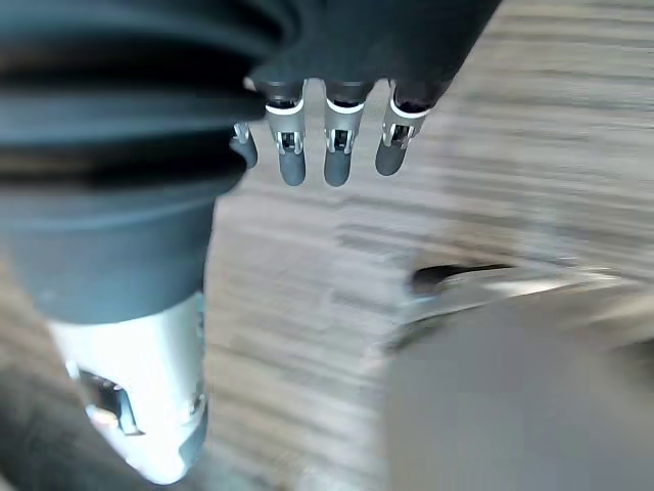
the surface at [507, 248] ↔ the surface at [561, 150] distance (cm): 17.3
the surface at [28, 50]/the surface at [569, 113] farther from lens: surface at [569, 113]
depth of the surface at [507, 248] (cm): 52.0
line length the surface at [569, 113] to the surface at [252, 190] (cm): 56.2
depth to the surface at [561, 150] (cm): 49.3
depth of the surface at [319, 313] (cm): 62.0
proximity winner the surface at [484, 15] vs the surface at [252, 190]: surface at [484, 15]
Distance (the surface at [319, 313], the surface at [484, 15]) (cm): 57.6
